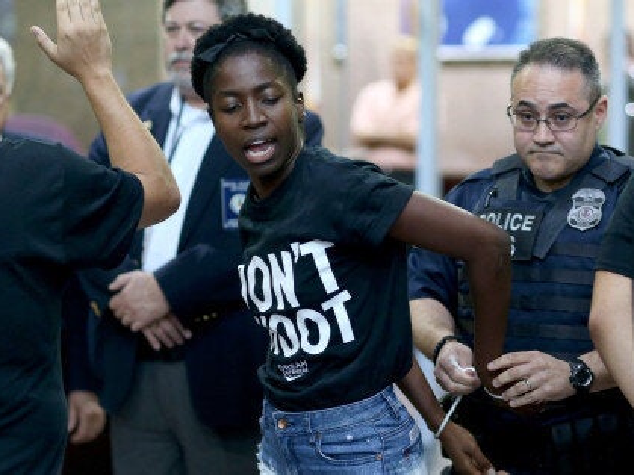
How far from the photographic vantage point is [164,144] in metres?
3.88

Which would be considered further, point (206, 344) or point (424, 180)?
point (424, 180)

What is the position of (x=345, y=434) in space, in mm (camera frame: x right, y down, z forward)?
(63, 430, 2765)

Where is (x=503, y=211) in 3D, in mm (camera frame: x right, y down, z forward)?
(467, -66, 3171)

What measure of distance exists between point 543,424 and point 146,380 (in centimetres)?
128

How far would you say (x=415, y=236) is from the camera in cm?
272

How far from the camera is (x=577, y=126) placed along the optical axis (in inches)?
123

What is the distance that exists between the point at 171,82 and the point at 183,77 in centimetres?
16

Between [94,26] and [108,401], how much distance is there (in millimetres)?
1432

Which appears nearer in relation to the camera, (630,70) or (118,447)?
(118,447)

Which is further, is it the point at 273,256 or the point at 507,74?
the point at 507,74

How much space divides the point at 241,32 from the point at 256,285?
0.58m

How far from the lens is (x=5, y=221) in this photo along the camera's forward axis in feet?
8.15

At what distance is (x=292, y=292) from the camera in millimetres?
2795

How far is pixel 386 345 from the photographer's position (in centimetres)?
281

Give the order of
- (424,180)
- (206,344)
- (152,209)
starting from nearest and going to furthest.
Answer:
(152,209) < (206,344) < (424,180)

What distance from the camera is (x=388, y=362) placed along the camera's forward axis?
282 centimetres

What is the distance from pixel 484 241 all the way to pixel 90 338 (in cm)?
173

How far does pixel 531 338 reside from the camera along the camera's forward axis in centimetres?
307

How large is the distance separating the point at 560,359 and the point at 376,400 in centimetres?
48

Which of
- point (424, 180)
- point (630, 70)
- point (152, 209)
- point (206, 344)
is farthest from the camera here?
point (630, 70)

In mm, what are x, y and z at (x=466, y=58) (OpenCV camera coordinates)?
(986, -1181, 8329)

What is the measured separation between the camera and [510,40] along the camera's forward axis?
8093 millimetres
